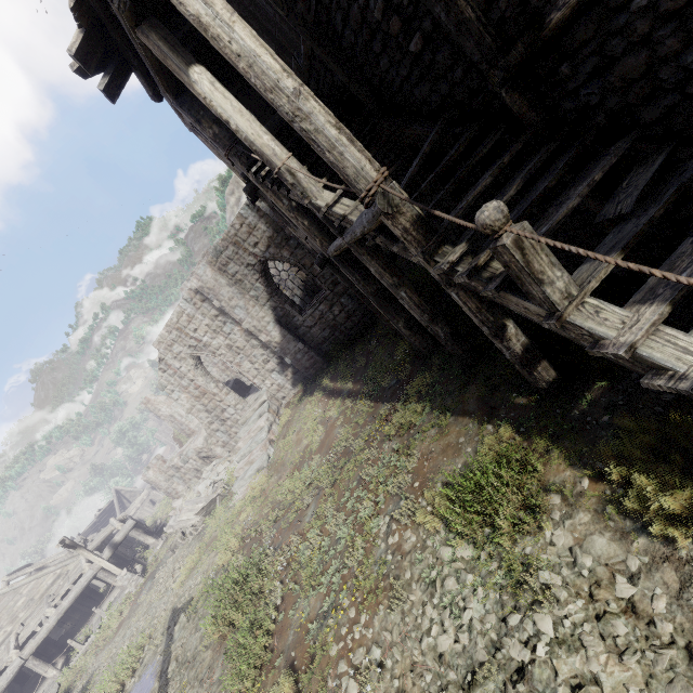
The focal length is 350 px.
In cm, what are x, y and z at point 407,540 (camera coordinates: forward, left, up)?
(549, -97, -308)

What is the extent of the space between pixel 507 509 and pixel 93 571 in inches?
996

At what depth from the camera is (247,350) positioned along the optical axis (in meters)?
17.8

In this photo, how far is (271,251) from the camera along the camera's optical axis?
15344mm

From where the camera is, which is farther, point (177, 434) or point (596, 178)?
point (177, 434)

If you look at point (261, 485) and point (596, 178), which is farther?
point (261, 485)

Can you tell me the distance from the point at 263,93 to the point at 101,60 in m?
5.31

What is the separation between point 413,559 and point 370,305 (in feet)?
25.9

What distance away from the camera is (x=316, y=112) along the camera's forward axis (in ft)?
13.2

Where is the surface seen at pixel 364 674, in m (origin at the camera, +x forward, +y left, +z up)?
(4.33, -0.22, -4.10)

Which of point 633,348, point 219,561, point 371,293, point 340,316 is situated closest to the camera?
point 633,348

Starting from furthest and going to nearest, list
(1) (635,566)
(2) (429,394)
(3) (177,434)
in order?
(3) (177,434), (2) (429,394), (1) (635,566)

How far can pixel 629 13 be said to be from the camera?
299cm

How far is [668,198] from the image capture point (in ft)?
10.5

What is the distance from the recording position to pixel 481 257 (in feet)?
12.7

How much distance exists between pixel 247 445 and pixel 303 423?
3750 mm

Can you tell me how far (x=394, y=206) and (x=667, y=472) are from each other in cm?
390

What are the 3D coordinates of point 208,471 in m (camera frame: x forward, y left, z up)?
(20.92, 8.34, -7.55)

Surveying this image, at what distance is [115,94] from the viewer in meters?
7.17

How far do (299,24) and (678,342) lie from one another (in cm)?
737

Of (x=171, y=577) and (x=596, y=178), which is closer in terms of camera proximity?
(x=596, y=178)

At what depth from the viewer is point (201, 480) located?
20.6m

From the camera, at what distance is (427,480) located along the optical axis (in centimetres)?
609
